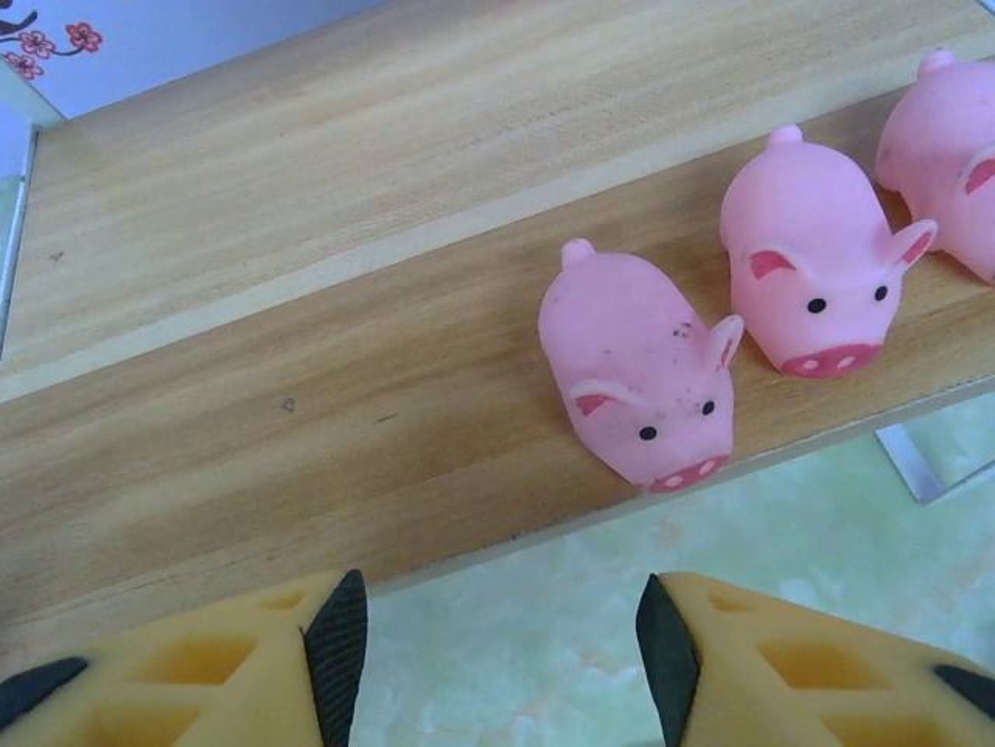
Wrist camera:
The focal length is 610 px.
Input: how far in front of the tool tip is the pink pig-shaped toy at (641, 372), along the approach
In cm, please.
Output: 2.2 cm
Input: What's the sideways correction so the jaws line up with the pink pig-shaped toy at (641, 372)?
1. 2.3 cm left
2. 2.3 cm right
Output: 2
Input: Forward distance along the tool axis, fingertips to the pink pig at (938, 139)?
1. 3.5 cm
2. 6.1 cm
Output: 2
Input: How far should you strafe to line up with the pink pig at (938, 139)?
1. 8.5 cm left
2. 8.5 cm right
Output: 2
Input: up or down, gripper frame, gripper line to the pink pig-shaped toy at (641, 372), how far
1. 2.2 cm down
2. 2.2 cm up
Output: 2
